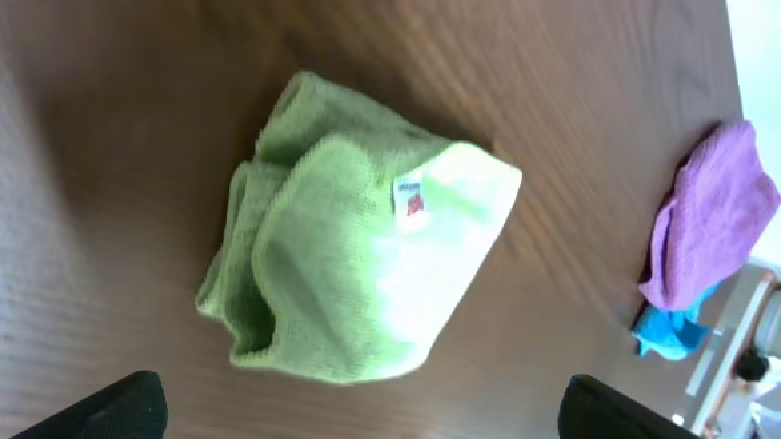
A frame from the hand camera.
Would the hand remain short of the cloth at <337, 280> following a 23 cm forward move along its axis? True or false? false
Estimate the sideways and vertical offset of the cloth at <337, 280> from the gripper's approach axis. left: 0.8 cm and down: 2.8 cm
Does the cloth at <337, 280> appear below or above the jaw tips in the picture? above
